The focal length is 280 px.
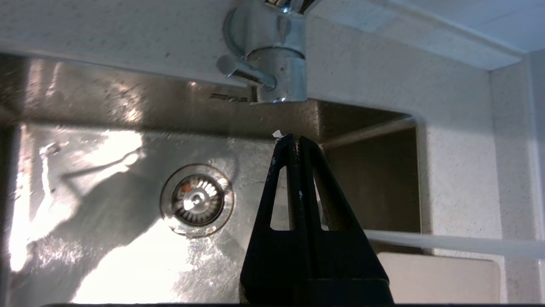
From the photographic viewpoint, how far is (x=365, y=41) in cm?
33.9

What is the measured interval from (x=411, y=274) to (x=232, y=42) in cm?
33.6

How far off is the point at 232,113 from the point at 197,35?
0.385ft

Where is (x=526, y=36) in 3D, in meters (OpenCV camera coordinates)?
(0.345, -0.163, 0.371)

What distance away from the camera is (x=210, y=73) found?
252 millimetres

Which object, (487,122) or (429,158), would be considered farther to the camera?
(487,122)

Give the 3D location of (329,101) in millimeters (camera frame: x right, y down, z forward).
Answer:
(66, -64, 314)

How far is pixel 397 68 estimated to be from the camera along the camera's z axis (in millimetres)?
357

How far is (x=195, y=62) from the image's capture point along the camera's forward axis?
0.811ft

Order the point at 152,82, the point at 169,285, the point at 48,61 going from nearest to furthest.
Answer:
the point at 48,61 → the point at 152,82 → the point at 169,285

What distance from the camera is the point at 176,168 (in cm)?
43.8

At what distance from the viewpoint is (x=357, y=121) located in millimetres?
391

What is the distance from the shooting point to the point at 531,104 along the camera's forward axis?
0.40 m

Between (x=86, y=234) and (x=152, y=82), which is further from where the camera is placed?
(x=86, y=234)

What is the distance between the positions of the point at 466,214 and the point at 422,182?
99mm

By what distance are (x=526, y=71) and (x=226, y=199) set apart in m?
0.50

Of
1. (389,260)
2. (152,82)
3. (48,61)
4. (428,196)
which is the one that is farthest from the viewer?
(428,196)

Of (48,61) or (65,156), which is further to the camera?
(65,156)

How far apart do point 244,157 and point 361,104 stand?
22.9cm

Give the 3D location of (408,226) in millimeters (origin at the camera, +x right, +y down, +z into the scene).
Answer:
(185, 93, 372)

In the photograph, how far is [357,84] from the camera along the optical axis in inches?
12.93

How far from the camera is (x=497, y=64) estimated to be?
0.42m

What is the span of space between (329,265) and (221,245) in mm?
409
